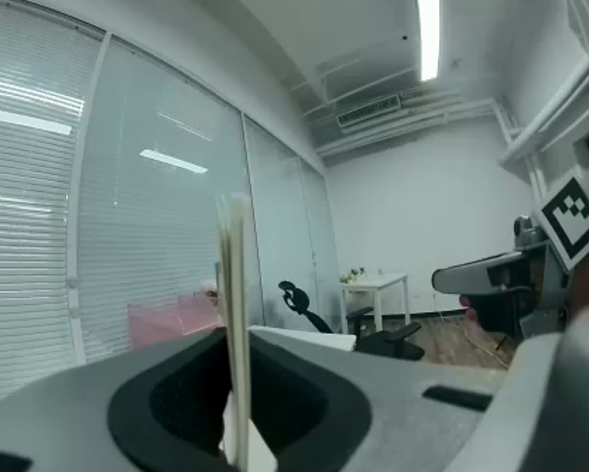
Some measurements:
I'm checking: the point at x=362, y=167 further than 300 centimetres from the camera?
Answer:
Yes.
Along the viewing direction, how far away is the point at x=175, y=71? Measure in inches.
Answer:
It's about 37.6 inches away.
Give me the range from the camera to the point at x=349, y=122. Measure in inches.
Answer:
Roughly 127.3 inches.
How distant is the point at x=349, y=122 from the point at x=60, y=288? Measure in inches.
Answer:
My estimate is 150.4 inches.
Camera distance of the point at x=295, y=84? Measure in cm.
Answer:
It's about 282.6 centimetres away.
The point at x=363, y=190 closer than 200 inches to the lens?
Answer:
Yes.
